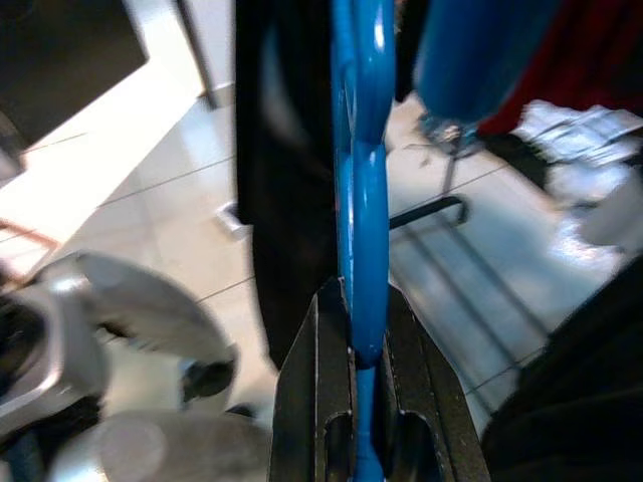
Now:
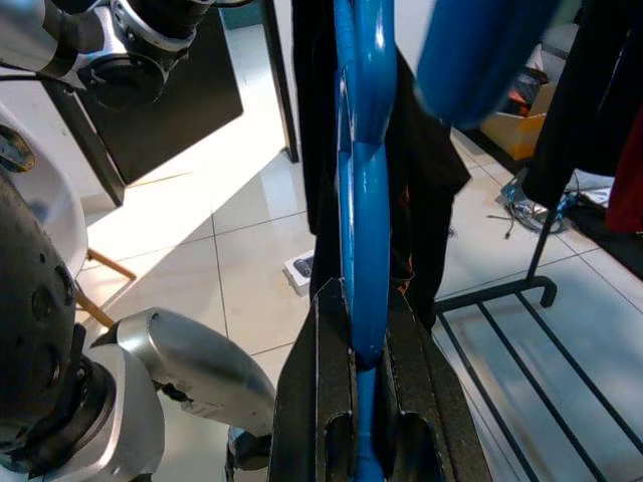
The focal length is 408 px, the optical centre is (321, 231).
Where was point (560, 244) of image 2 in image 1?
[472, 165]
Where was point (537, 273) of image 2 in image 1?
[452, 193]
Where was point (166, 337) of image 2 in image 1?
[96, 277]
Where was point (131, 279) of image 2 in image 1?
[53, 246]
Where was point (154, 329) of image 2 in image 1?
[82, 270]
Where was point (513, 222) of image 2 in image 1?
[431, 149]
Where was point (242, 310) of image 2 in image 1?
[178, 263]
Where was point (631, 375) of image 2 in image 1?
[531, 271]
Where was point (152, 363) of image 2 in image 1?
[85, 302]
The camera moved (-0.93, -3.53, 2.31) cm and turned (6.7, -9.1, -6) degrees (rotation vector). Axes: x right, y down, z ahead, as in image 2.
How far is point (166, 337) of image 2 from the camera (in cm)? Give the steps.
Match in image 1: (96, 277)
Lens distortion: small
Without the rotation = (96, 277) rotated by (-6.7, 9.1, 6) degrees = (166, 302)
Parallax in y = 302 - 337 = -35 px
Pixels from centre = 302 - 231 = 71 px
Depth = (focal length · move down - pixels from centre · move ahead) / parallax = (408 · (-3.53) - 71 · 2.31) / (-35) = (-1440.24 - 164.01) / (-35) = -1604.25 / (-35) = 45.8 cm
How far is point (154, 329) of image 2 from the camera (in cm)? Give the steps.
Match in image 1: (82, 270)
Lens distortion: small
Without the rotation = (82, 270) rotated by (-6.7, 9.1, 6) degrees = (155, 293)
Parallax in y = 293 - 329 = -36 px
Pixels from centre = 293 - 231 = 62 px
Depth = (focal length · move down - pixels from centre · move ahead) / parallax = (408 · (-3.53) - 62 · 2.31) / (-36) = (-1440.24 - 143.22) / (-36) = -1583.46 / (-36) = 44.0 cm
